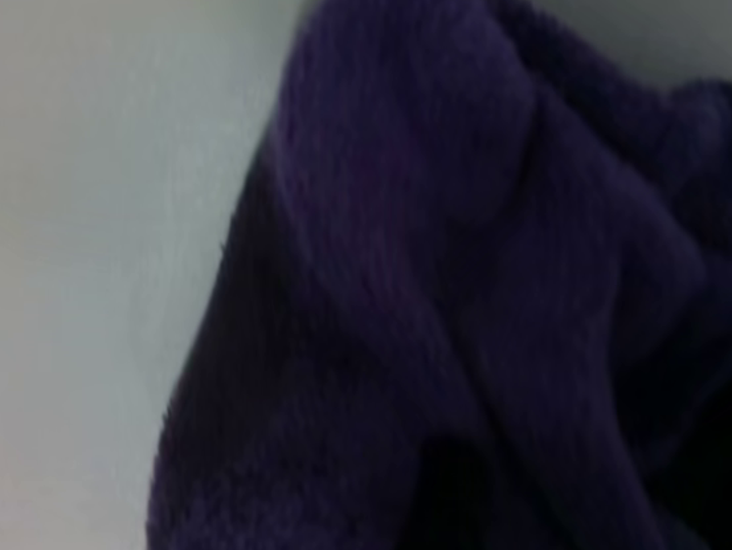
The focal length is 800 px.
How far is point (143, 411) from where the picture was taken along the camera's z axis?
15.7 centimetres

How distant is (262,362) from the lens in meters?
0.130

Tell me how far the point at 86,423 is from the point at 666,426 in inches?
4.28

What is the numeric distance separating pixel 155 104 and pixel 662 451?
112mm

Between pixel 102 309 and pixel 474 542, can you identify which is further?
pixel 102 309

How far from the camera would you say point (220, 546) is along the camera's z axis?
121 millimetres

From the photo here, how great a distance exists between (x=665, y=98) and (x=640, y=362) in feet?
0.152

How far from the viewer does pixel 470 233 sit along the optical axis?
13.0 centimetres

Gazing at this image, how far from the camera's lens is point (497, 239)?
5.12 inches

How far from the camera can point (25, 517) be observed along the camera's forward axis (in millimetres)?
158

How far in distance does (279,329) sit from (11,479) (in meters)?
0.068

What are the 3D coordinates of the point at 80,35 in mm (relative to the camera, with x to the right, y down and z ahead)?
(-50, -42, 142)

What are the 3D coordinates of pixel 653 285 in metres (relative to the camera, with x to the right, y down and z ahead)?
(0.048, 0.002, 0.135)

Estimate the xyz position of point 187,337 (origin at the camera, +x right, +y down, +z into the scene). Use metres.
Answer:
(-0.035, 0.012, 0.155)

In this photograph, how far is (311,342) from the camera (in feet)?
0.422

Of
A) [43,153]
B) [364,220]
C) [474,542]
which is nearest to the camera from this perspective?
[474,542]

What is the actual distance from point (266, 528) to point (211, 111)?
0.074 metres

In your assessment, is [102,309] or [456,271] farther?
[102,309]

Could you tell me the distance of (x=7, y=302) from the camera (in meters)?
0.150

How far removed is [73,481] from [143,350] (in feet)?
0.098

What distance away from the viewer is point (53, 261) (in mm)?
149

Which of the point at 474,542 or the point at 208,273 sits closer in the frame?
the point at 474,542

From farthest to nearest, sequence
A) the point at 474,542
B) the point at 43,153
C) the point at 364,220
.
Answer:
the point at 43,153 > the point at 364,220 > the point at 474,542
